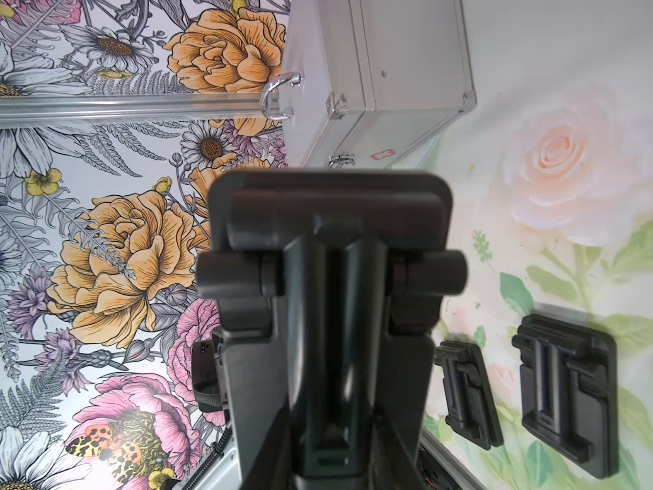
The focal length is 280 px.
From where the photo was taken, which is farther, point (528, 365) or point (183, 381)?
point (183, 381)

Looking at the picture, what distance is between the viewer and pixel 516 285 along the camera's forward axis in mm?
281

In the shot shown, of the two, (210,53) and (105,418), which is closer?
(210,53)

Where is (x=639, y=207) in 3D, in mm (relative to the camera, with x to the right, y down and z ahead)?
(213, -24, 187)

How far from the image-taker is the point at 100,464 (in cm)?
66.3

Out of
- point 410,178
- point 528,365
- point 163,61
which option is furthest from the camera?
point 163,61

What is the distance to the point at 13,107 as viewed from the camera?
22.95 inches

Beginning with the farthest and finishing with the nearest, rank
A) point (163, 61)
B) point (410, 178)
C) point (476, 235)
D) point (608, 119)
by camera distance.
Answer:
point (163, 61)
point (476, 235)
point (608, 119)
point (410, 178)

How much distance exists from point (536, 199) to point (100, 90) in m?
0.795

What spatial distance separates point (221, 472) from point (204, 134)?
2.158 feet

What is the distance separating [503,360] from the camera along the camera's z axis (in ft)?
1.010

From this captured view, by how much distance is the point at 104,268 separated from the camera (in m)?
0.657

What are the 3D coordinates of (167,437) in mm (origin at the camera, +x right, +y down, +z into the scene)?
(-407, 462, 700)

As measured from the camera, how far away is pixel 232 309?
8.1 centimetres

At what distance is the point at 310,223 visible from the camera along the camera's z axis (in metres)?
0.071

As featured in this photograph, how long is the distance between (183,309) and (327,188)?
741 mm

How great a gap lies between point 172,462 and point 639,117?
1003mm

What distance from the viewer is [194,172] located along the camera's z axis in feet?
2.299

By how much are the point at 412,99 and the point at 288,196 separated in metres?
0.256

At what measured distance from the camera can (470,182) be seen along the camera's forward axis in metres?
0.319

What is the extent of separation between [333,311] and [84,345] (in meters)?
0.834

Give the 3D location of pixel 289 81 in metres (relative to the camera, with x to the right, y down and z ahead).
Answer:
(-0.042, -0.174, 0.327)

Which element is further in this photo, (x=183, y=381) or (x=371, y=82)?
(x=183, y=381)
